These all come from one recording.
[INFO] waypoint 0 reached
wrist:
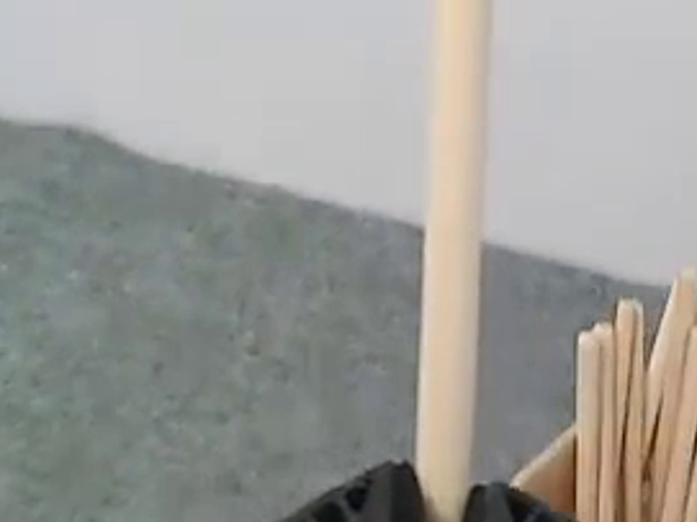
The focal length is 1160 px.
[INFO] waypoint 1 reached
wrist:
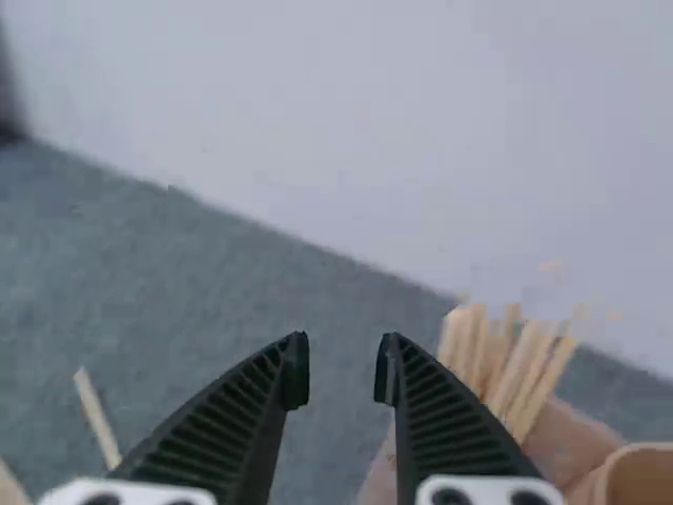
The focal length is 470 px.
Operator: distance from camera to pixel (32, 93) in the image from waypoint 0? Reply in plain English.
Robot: It's roughly 63 centimeters from the lens.
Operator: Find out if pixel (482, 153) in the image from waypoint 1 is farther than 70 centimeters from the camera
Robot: no
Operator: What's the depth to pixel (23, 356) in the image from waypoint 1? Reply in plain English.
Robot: 33 centimeters or so.
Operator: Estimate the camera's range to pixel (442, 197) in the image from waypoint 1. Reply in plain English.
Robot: Roughly 42 centimeters from the viewpoint.
